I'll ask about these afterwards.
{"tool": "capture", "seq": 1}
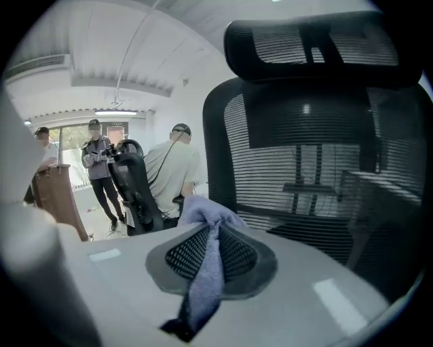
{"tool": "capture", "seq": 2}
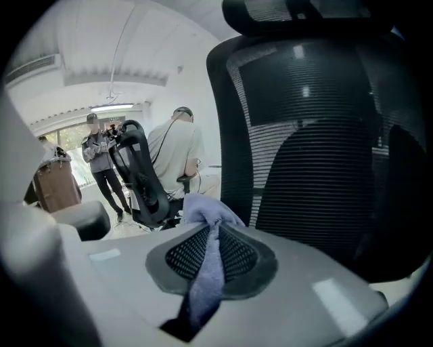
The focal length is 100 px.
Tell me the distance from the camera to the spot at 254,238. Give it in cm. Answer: 6.7 cm.
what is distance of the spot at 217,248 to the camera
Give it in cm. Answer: 9.5 cm.
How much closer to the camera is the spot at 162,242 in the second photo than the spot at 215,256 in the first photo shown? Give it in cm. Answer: 3.3 cm.
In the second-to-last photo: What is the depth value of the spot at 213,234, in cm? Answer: 10.0 cm.
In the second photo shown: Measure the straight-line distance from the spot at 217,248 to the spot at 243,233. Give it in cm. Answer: 4.2 cm.
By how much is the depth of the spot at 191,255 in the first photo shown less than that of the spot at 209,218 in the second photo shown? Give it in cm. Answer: 3.2 cm.
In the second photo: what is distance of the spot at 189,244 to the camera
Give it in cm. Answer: 7.1 cm.
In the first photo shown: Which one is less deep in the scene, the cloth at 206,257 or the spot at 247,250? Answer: The spot at 247,250.
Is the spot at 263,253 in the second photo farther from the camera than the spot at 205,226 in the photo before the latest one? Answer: No.
